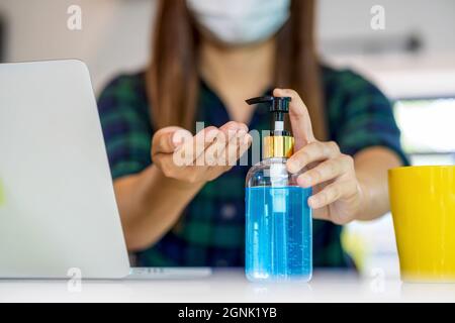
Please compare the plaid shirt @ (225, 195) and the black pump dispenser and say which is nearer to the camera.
the black pump dispenser
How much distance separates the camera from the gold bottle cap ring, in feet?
3.0 feet
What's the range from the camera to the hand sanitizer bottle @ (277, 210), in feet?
3.0 feet
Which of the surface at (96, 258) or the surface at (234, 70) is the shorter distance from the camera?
the surface at (96, 258)
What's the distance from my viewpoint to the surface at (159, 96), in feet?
5.1 feet
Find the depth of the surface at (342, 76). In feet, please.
5.3 feet
